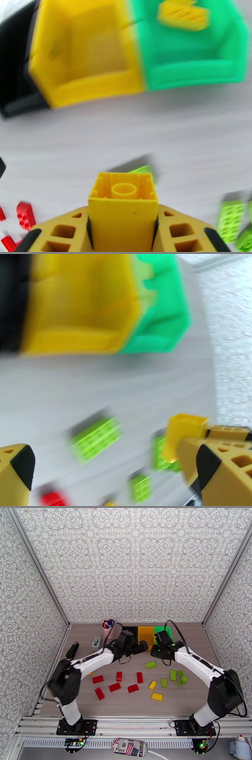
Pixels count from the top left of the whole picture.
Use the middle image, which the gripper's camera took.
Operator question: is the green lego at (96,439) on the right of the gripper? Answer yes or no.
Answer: No
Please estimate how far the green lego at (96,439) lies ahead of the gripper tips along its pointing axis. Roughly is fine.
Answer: 10cm
